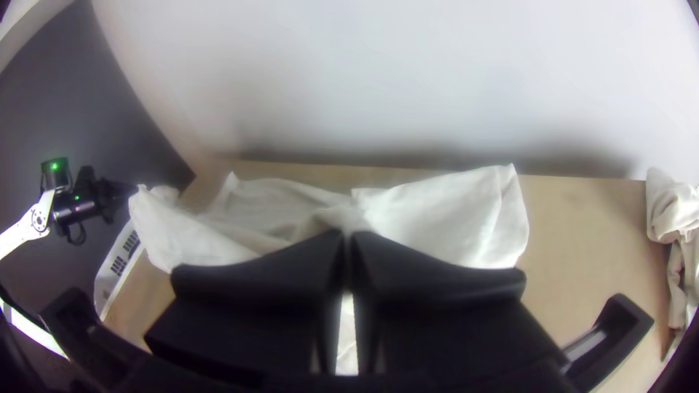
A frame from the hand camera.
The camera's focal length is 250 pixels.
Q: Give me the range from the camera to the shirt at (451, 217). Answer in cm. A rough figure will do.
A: 28
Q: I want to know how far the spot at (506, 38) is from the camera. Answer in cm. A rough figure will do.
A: 28
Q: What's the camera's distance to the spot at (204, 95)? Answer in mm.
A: 730
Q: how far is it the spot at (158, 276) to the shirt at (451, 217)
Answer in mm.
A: 607
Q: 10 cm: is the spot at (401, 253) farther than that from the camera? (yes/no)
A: No
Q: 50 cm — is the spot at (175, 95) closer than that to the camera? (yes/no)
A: No
